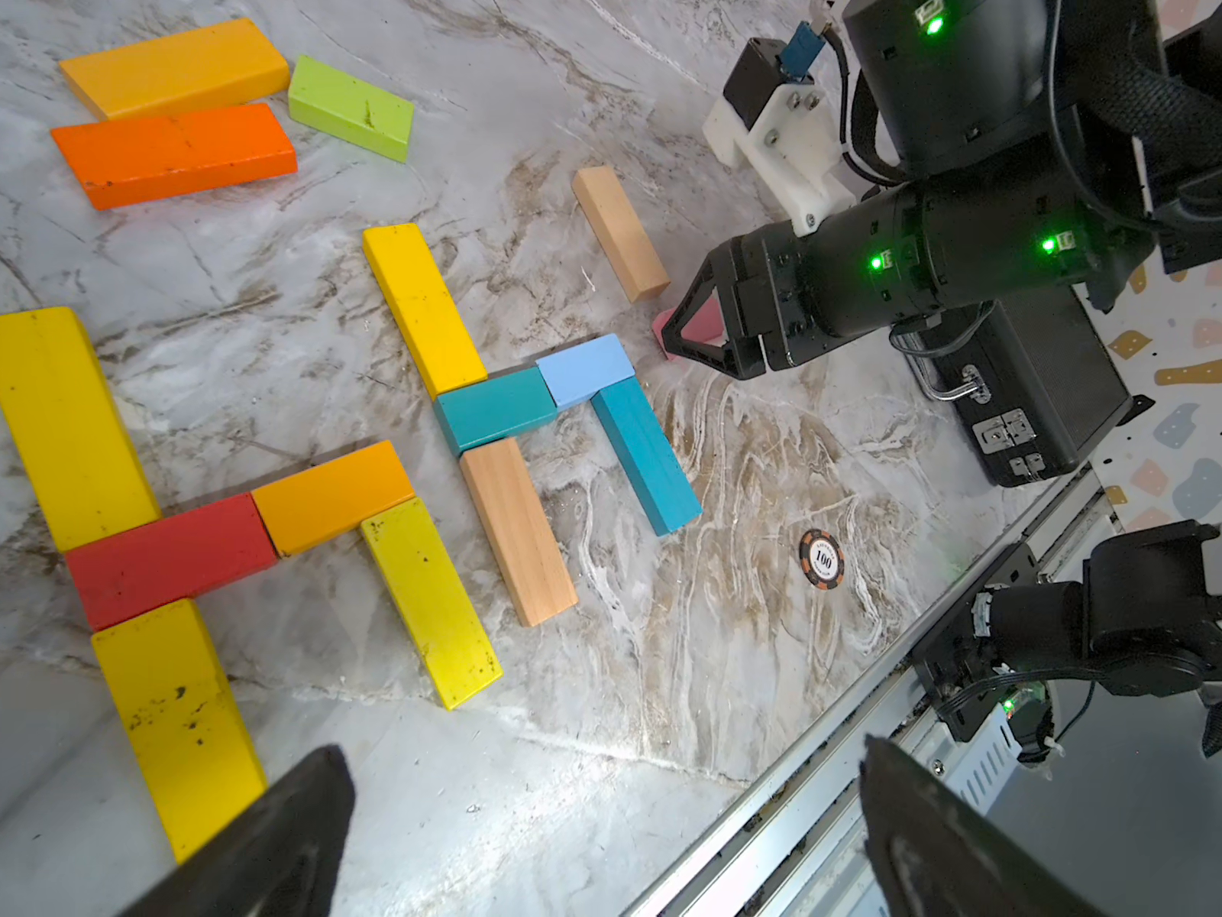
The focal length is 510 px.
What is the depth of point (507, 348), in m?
0.30
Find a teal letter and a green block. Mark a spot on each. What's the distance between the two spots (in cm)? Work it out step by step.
Teal letter: pixel (493, 409), depth ≈ 27.3 cm
Green block: pixel (350, 105), depth ≈ 28.5 cm
Gap across the image ≈ 17.9 cm
Depth gap = 28.5 − 27.3 = 1.2 cm
Total distance = √(gap across the image² + depth gap²) = √(17.9² + 1.2²) = 17.9 cm
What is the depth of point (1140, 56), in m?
0.15
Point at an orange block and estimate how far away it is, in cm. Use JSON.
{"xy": [173, 156], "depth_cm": 24.0}
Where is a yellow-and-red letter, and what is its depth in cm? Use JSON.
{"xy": [169, 556], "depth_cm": 19.8}
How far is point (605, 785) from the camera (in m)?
0.26
